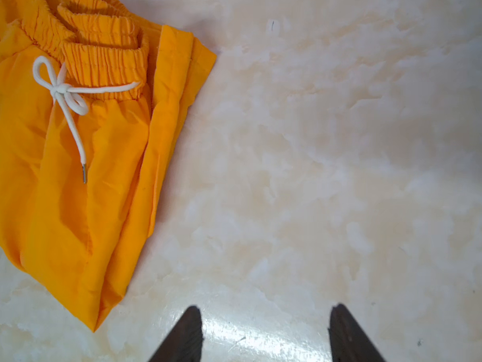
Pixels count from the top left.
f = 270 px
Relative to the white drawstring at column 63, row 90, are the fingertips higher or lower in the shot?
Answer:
lower
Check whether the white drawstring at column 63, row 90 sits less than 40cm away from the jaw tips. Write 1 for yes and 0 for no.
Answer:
1
